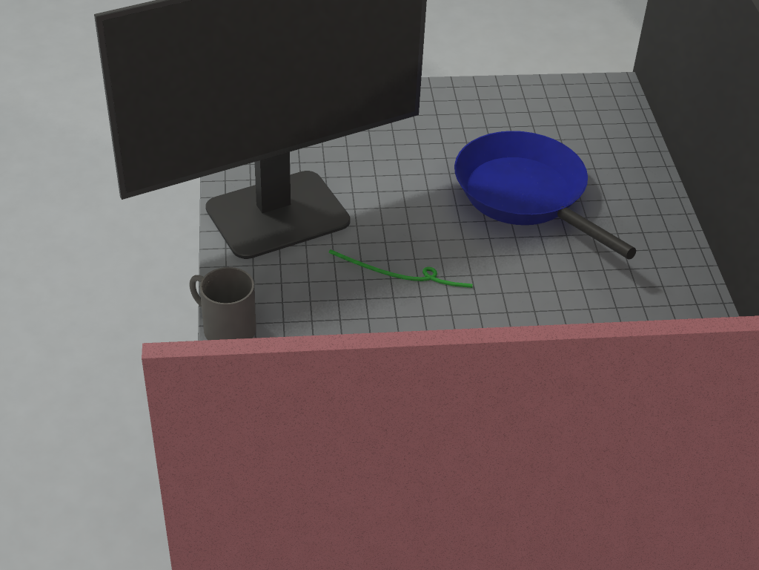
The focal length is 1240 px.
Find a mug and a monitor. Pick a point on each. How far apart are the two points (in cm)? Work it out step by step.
Mug: at (226, 314), depth ~ 189.4 cm
Monitor: at (254, 99), depth ~ 198.4 cm
Gap across the image ~ 34.3 cm
Depth gap = 198.4 - 189.4 = 9.0 cm
Distance = sqrt(gap across the image**2 + depth gap**2) = sqrt(34.3**2 + 9.0**2) = 35.5 cm
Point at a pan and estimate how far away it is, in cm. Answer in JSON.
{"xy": [528, 182], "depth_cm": 226.4}
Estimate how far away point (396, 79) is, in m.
2.101
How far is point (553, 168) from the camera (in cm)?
229.6
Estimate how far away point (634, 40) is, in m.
4.065
